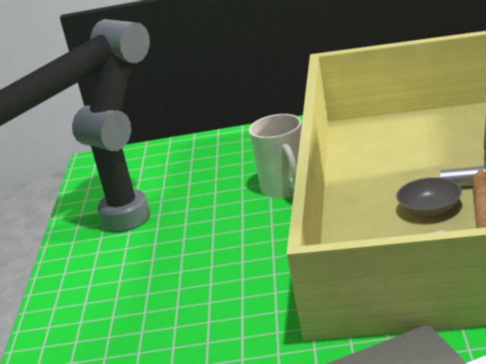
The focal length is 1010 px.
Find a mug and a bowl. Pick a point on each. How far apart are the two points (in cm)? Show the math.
Mug: at (276, 153), depth ≈ 145.4 cm
Bowl: at (429, 196), depth ≈ 140.0 cm
Difference in the image plane ≈ 21.8 cm
Depth difference = 145.4 − 140.0 = 5.4 cm
Straight-line distance = √(difference in the image plane² + depth difference²) = √(21.8² + 5.4²) = 22.5 cm
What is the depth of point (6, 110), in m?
1.384
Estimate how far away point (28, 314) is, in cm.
133.5
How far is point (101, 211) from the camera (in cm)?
148.4
